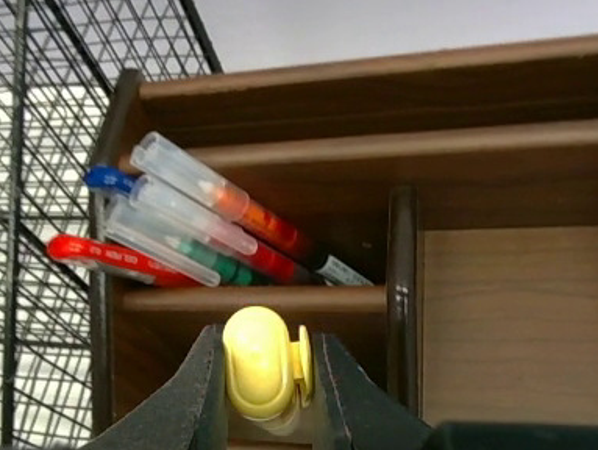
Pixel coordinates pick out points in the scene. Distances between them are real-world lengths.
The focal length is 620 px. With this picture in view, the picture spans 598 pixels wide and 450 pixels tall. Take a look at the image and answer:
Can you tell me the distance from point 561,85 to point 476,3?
0.136 metres

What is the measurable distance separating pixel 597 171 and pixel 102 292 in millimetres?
160

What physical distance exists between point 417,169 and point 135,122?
0.339ft

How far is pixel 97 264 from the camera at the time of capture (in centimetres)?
19.3

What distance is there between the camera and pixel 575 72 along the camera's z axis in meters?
0.196

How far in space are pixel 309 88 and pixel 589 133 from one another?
90 mm

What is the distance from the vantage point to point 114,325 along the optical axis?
205 millimetres

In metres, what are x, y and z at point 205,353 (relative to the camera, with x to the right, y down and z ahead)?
(-0.020, 0.027, 0.126)

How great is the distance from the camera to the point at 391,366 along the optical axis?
0.182 meters

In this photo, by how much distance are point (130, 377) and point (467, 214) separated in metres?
0.130

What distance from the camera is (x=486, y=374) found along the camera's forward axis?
0.188 m

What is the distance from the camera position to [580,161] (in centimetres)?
18.2

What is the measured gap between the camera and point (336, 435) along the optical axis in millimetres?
92

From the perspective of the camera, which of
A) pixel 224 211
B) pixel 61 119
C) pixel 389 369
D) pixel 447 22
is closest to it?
pixel 389 369

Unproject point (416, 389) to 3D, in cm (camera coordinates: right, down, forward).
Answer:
(3.4, 4.8, 17.8)

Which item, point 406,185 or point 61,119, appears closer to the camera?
point 406,185

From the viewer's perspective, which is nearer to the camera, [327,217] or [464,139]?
[464,139]

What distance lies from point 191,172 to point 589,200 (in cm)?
12.6

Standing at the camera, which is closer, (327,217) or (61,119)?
(327,217)

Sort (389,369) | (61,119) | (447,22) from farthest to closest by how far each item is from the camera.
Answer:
(61,119)
(447,22)
(389,369)

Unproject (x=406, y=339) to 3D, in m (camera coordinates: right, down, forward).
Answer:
(0.031, 0.034, 0.179)

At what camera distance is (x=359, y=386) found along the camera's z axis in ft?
0.348

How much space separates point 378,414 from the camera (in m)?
0.093
